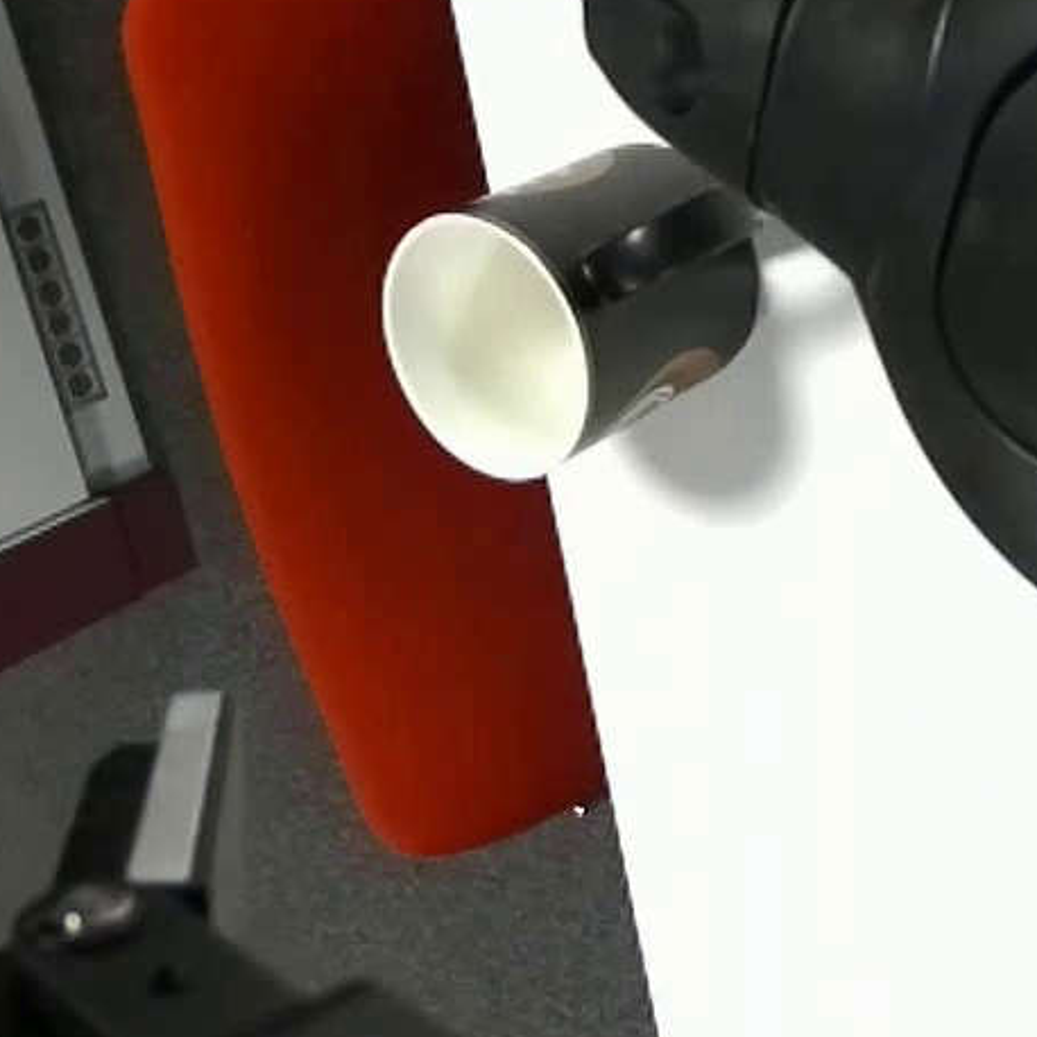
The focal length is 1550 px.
object length the dark mug at 621,290 (metres): 0.125
the dark mug at 621,290 depth (metres): 0.459
required jaw opening for the dark mug at 621,290 (metres): 0.081
